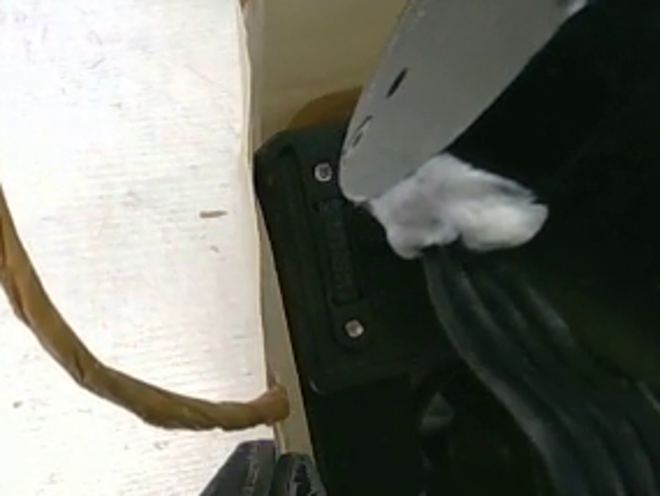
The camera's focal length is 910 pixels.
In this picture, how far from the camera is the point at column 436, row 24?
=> About 83 mm.
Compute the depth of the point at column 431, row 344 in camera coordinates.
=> About 174 mm.
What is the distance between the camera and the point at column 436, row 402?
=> About 174 mm.
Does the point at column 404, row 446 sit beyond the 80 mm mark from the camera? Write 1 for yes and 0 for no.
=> 1
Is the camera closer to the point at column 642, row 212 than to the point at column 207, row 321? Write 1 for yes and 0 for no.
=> 1
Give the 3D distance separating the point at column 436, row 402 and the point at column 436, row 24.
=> About 104 mm.
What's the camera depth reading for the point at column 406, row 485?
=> About 177 mm.
